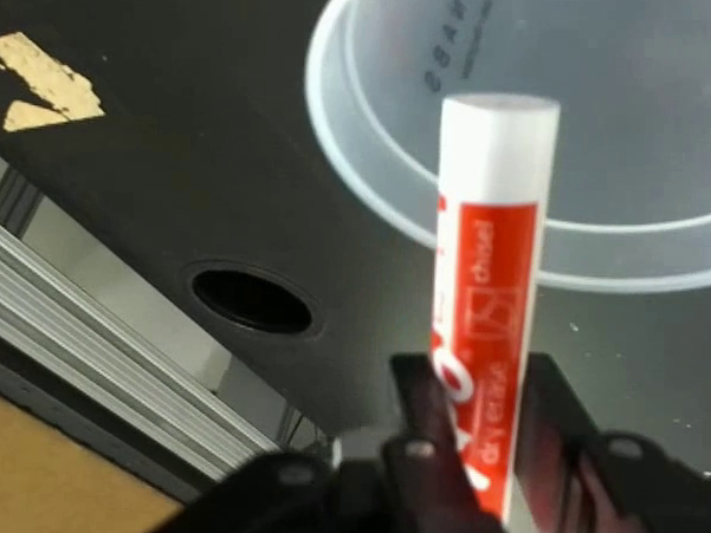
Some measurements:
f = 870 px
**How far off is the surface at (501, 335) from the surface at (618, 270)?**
Approximately 5.0 cm.

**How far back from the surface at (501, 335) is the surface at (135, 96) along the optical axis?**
Approximately 21.7 cm.

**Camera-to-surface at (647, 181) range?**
Approximately 19.2 cm.

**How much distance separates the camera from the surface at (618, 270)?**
Approximately 18.6 cm.

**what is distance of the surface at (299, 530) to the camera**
Approximately 11.0 cm.

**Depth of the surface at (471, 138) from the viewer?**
Approximately 13.6 cm.

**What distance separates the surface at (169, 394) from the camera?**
Approximately 55.6 cm.

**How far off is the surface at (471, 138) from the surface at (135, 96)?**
Approximately 26.0 cm.

